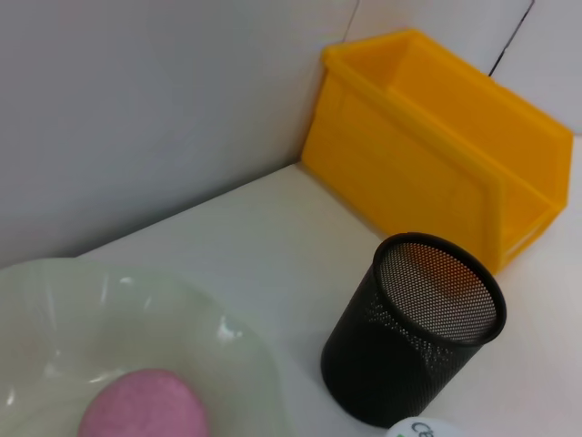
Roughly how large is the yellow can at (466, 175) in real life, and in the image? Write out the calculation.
Real size ≈ 23.8 cm
Edge pixels: (322, 82), (546, 227)
Apparent size = √((546 - 322)² + (227 - 82)²) = 267 px
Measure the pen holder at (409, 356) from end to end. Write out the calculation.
Real size ≈ 12.9 cm
Edge pixels: (333, 395), (472, 256)
Apparent size = √((472 - 333)² + (395 - 256)²) = 197 px
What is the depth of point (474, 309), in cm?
35.2
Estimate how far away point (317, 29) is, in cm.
44.5
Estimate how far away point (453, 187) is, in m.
0.431
